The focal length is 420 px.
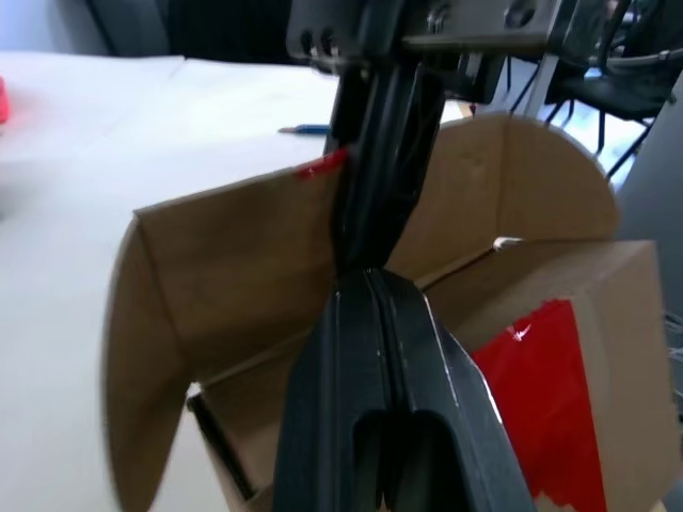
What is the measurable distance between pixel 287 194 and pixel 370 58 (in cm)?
4.4

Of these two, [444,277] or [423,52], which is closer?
[423,52]

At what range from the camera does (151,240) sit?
0.335ft

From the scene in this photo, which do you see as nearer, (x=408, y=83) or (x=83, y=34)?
(x=408, y=83)

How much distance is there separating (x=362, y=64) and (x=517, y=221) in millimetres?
103

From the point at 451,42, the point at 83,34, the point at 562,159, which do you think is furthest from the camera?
the point at 83,34

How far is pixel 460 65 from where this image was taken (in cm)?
11.2

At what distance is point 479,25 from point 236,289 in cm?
8.9

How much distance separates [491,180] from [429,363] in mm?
133

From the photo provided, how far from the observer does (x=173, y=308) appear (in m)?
0.112

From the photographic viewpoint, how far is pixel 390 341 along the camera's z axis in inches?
2.60

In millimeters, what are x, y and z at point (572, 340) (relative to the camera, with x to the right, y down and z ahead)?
(58, 21, 104)

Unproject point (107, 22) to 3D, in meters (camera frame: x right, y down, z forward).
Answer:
(-0.481, -0.484, 0.857)

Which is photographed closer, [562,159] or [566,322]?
[566,322]

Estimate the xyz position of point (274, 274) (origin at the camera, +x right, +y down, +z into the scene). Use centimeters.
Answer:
(-2.0, 0.5, 12.6)

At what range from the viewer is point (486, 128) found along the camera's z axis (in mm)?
161

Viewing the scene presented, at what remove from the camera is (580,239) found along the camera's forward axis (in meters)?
0.164

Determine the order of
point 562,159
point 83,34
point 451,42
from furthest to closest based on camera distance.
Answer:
point 83,34, point 562,159, point 451,42

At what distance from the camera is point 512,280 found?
0.482 feet

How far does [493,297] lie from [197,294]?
3.61 inches

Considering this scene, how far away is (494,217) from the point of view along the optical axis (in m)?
0.187

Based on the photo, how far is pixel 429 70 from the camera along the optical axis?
0.115 metres

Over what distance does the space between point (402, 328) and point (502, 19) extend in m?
0.066
